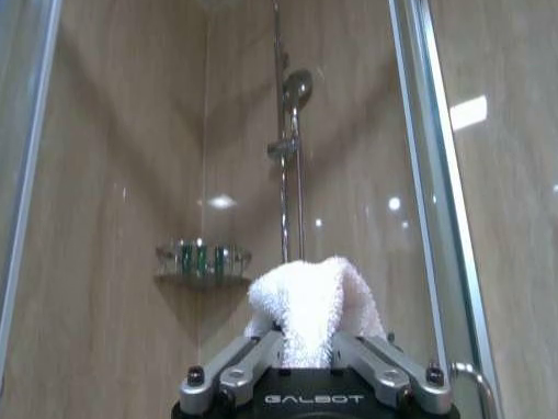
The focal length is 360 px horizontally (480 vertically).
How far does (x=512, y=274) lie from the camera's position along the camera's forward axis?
806 millimetres

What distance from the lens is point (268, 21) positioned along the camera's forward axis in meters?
1.423

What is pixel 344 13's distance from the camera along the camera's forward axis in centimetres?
123.8

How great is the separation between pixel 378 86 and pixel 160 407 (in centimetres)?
99.6

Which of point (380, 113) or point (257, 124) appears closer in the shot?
point (380, 113)

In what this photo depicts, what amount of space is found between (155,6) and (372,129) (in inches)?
34.22

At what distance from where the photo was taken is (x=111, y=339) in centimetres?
98.0

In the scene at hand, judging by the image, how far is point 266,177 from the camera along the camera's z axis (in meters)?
1.259

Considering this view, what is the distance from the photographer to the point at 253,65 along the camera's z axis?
55.43 inches

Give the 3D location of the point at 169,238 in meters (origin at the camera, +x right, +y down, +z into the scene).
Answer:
(-0.369, 0.073, 1.217)

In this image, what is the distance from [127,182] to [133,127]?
0.477ft

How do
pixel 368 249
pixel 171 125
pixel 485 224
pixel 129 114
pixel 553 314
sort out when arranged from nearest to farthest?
pixel 553 314
pixel 485 224
pixel 368 249
pixel 129 114
pixel 171 125

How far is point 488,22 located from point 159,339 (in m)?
1.177

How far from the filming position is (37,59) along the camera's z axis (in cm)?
43.7

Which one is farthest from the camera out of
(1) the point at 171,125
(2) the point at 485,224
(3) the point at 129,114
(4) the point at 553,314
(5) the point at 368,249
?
(1) the point at 171,125

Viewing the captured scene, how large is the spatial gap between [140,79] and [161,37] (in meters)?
0.192

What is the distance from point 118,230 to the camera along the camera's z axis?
1.052 metres

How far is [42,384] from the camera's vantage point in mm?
817

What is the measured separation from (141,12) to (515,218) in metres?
1.246

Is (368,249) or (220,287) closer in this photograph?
(368,249)

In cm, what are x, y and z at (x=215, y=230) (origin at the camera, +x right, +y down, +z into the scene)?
(-23.2, 5.8, 132.8)

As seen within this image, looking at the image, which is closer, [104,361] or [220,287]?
[104,361]

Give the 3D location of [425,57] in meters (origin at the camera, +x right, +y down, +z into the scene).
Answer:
(0.251, -0.194, 0.606)
